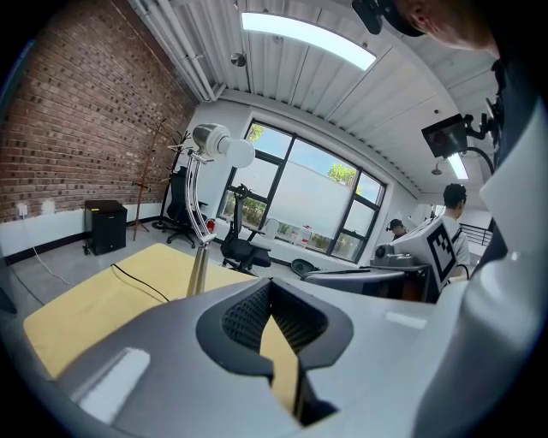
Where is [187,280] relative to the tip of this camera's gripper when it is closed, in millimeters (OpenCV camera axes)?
(-305, 177, 279)

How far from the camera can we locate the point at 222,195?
250.7cm

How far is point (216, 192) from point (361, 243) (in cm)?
362.1

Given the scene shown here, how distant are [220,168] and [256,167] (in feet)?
2.399

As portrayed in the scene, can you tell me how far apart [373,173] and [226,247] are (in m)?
3.573

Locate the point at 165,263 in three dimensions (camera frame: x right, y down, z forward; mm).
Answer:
(-413, 188, 408)

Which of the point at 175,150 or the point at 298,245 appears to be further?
the point at 298,245

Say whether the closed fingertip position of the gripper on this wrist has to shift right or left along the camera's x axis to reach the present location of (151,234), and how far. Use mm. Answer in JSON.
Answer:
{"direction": "left", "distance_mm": 1900}

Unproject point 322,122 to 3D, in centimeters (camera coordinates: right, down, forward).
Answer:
(99.6, -181.5, 208.2)

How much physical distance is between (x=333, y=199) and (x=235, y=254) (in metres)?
2.394

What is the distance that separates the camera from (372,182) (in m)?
2.790

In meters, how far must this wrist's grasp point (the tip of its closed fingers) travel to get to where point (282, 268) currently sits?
2.466

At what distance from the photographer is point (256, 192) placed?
2.612 meters

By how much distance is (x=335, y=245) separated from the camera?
285.4cm

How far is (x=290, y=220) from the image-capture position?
106.14 inches

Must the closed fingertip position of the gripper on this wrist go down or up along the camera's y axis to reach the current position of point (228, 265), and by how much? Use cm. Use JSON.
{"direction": "down", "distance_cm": 66.6}

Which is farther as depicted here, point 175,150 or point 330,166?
point 330,166

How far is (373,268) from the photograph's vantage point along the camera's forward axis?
153 mm

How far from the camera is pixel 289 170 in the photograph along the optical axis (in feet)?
8.495

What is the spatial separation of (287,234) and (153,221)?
2.742 m

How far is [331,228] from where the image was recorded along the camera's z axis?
279.4 centimetres

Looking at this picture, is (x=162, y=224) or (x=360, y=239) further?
(x=360, y=239)

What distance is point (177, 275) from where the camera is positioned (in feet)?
1.273

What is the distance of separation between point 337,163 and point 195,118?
3.225m

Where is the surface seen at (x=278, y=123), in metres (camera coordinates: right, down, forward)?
(0.159, -1.889, 2.295)
